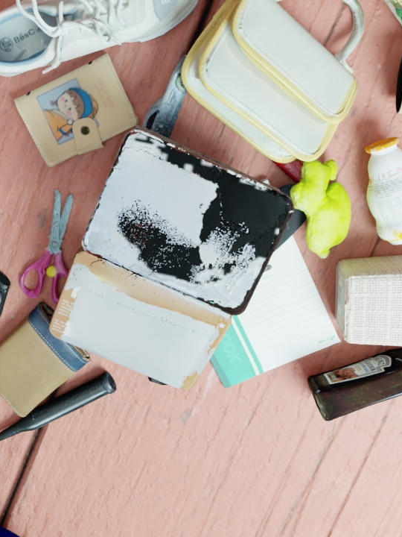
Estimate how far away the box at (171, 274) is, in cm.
70.5
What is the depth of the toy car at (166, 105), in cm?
71.9
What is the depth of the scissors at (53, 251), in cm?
78.4
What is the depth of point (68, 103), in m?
0.729
